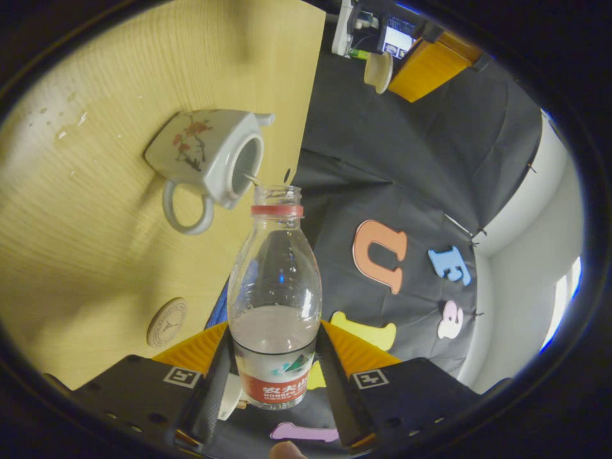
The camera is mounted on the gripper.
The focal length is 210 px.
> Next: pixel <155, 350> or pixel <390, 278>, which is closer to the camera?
pixel <155, 350>
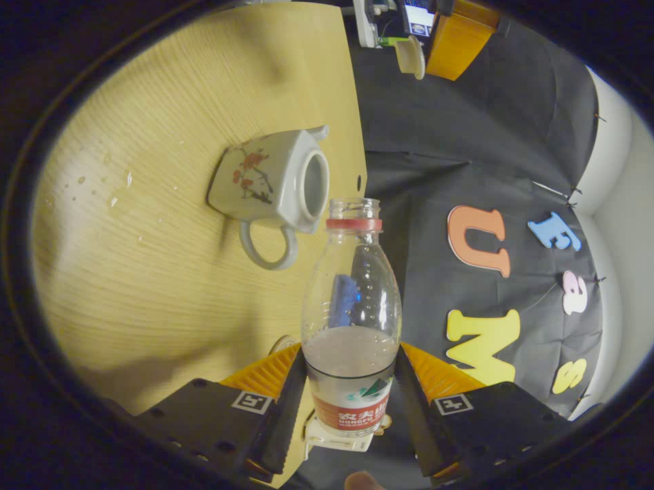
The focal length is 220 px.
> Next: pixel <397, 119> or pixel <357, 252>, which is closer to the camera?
pixel <357, 252>
